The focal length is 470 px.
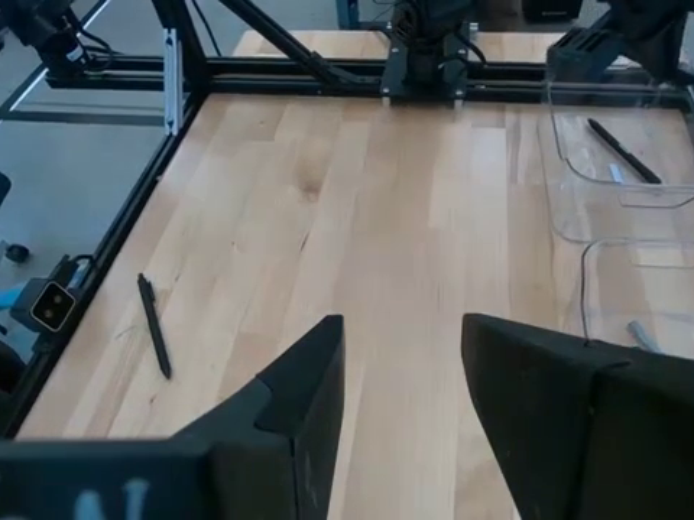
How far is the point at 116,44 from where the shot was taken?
0.840 metres

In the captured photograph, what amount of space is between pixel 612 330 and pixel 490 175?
244 millimetres

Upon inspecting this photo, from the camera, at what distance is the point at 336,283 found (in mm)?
532

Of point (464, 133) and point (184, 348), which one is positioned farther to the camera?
point (464, 133)

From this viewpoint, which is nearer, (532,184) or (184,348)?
(184,348)

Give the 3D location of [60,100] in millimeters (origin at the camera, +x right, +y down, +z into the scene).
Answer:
(-1399, -780, 2318)

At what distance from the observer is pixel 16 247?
1702mm

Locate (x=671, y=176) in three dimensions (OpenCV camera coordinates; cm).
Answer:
(41.0, -10.5, 56.9)

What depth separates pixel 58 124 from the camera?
220.3cm

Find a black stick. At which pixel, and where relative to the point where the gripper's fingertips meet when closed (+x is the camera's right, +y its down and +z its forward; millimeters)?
(620, 152), offset (344, -159, 485)

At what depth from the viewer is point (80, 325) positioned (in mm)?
538

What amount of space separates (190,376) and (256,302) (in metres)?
0.103

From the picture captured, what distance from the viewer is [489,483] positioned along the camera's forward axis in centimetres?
39.8

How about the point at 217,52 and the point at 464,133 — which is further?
the point at 217,52

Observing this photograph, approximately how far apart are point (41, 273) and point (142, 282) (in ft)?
4.570

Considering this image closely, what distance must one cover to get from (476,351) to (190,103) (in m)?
0.755

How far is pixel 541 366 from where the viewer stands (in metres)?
0.074

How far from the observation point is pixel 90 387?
1.613 ft
